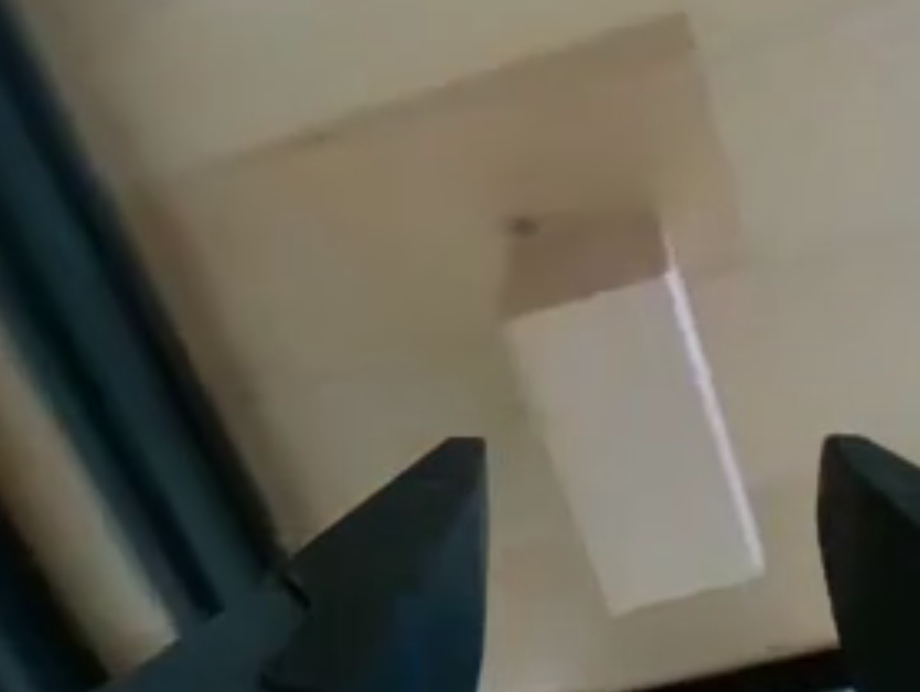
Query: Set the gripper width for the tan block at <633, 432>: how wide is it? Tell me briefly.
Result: A grasp on the tan block at <633, 432> requires a jaw opening of about 3.1 cm.
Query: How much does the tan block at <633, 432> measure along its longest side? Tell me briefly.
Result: The object referred to as the tan block at <633, 432> is roughly 7.4 cm long.
